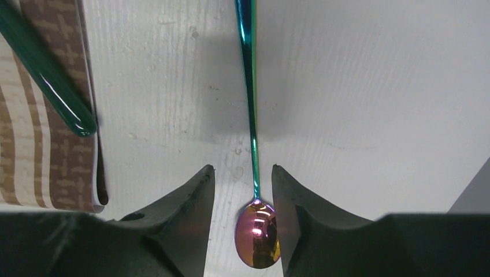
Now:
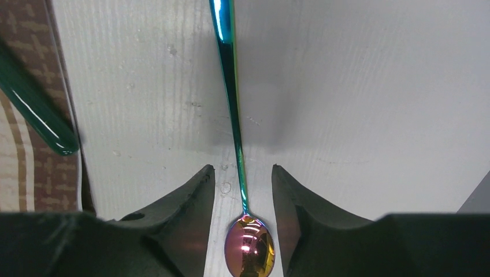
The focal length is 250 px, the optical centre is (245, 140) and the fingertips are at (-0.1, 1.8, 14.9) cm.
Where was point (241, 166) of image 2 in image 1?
[254, 150]
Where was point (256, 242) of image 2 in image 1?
[267, 226]
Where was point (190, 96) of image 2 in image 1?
[209, 79]
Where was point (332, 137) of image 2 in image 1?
[342, 123]
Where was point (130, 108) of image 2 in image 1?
[149, 90]
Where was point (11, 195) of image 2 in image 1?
[27, 177]
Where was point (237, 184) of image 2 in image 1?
[250, 169]
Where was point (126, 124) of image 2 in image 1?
[144, 106]
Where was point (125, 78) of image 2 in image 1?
[146, 60]
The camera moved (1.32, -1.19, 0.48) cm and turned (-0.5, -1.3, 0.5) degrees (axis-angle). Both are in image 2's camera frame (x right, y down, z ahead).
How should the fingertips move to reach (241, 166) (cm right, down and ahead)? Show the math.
Match in image 1: (254, 150)
Lens distortion: small
With the camera's turn undone = (254, 150) rotated by (0.5, 1.3, -0.5) degrees = (260, 148)
Disparity in x = 260 - 241 = 19 px
Pixels from centre = 260 - 245 = 15 px
Depth = (focal length · move right - pixels from centre · move ahead) / disparity = (250 · 1.32 - 15 · 0.48) / 19 = (330 - 7.2) / 19 = 322.8 / 19 = 17.0 cm
Right of the camera = (x - centre x) · depth / focal length = (241 - 245) · 17.0 / 250 = -0.3 cm
Down from the camera = (y - centre y) · depth / focal length = (166 - 140) · 17.0 / 250 = 1.8 cm
Offset = (right, down, depth) - fingertips = (-0.3, 1.8, 17.0) - (-0.1, 1.8, 14.9) = (-0.2, 0.0, 2.1) cm
Between the fingers? maybe
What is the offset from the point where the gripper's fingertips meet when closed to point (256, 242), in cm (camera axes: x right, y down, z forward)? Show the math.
Match in image 1: (267, 226)
Lens distortion: small
With the camera's turn undone = (267, 226) rotated by (0.5, 1.3, -0.5) degrees = (273, 224)
Disparity in y = 224 - 242 = -18 px
Pixels from centre = 224 - 140 = 84 px
Depth = (focal length · move down - pixels from centre · move ahead) / disparity = (250 · (-1.19) - 84 · 0.48) / (-18) = (-297.5 - 40.32) / (-18) = -337.82 / (-18) = 18.8 cm
Right of the camera = (x - centre x) · depth / focal length = (256 - 245) · 18.8 / 250 = 0.8 cm
Down from the camera = (y - centre y) · depth / focal length = (242 - 140) · 18.8 / 250 = 7.7 cm
Offset = (right, down, depth) - fingertips = (0.8, 7.7, 18.8) - (-0.1, 1.8, 14.9) = (0.9, 5.9, 3.9) cm
Between the fingers? no
